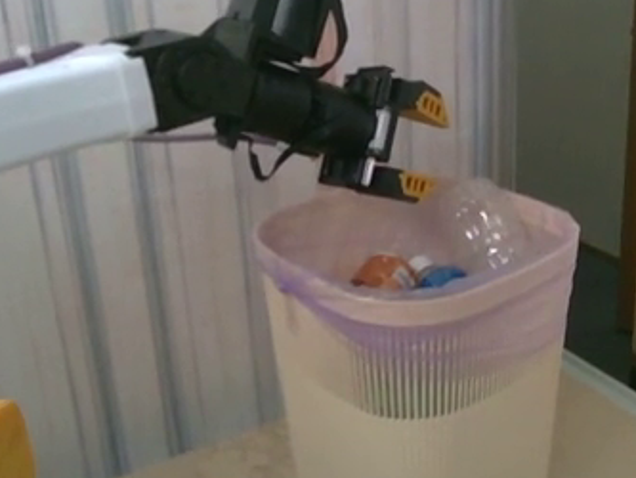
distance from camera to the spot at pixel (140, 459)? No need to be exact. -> 943 mm
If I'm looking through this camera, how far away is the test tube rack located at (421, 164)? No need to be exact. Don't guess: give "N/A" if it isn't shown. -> N/A
